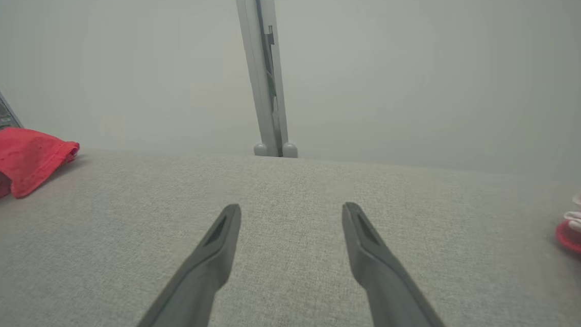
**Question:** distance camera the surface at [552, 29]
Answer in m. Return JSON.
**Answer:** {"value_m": 0.40}

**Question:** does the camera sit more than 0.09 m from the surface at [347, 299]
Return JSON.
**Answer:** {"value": true}

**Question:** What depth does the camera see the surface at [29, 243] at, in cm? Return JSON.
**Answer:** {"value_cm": 23}

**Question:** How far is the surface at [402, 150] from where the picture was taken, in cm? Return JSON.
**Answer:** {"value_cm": 58}

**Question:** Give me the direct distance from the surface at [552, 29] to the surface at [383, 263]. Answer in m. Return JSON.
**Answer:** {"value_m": 0.57}

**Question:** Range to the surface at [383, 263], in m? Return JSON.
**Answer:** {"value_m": 0.08}

